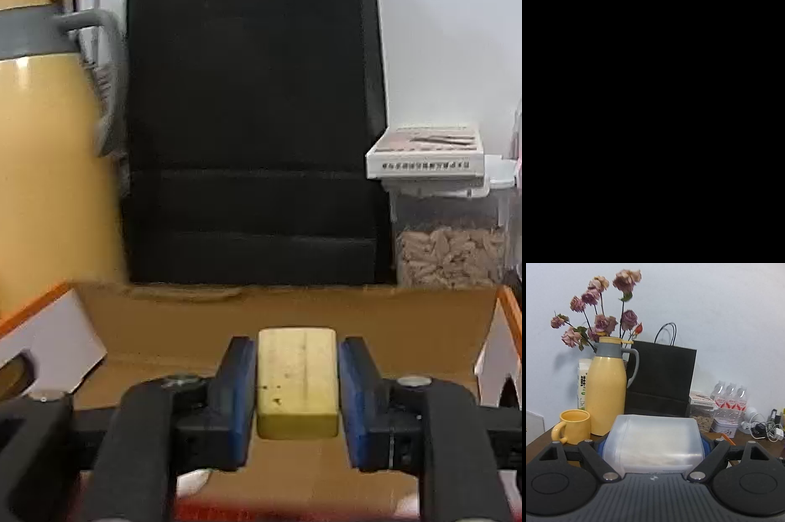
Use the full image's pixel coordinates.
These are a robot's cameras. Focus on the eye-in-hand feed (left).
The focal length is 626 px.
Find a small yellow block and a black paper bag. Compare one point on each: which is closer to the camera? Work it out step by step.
Small yellow block: pixel (298, 379), depth ~ 12.0 cm
Black paper bag: pixel (253, 136), depth ~ 58.4 cm
Comparison: 12.0 < 58.4
Closer: small yellow block
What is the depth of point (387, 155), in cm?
50.6
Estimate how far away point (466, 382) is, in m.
0.409
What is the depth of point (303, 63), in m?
0.551
